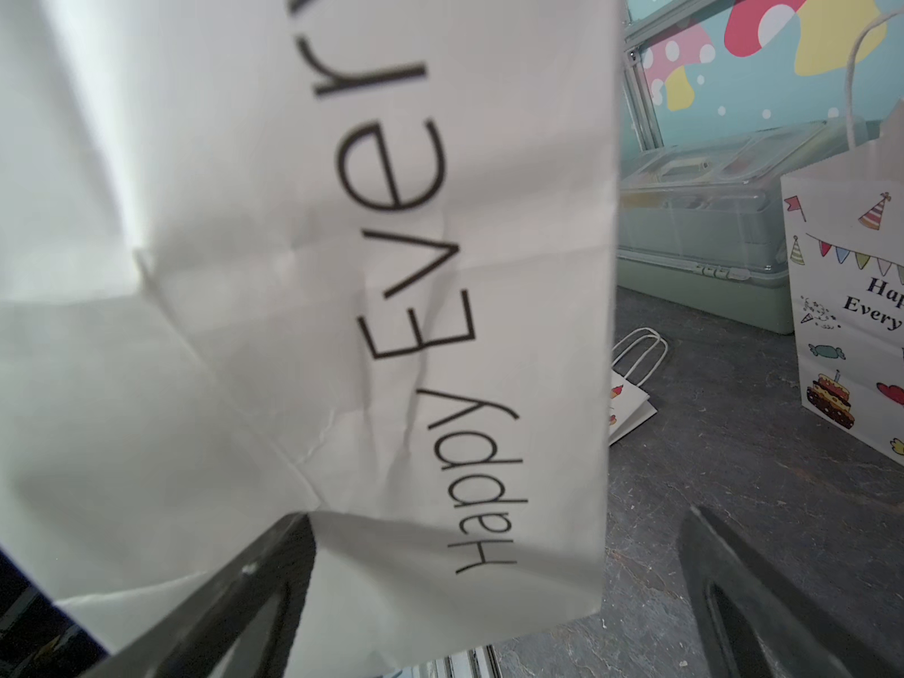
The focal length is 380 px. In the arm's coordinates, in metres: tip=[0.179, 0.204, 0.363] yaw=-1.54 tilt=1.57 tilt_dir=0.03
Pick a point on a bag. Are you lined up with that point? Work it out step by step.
Bag: at (278, 241)
Going straight down, the gripper lands at: (496, 544)
Offset right in the image ≈ -0.001 m
Offset up in the image ≈ -0.001 m
Image right, in the arm's axes = (cos(yaw), sin(yaw)) = (cos(-1.54), sin(-1.54)) = (0.031, -1.000)
Image up, in the arm's axes = (-sin(yaw), cos(yaw)) = (1.000, 0.031)
Move = offset right × image right + offset up × image up = -0.001 × (0.031, -1.000) + (-0.001) × (1.000, 0.031) = (-0.001, 0.001) m
Target = tip + move = (0.179, 0.204) + (-0.001, 0.001) = (0.178, 0.205) m
Distance to move = √((-0.001)² + 0.001²) = 0.001 m
Lined up (within 0.02 m)? 0.001 < 0.02, so yes
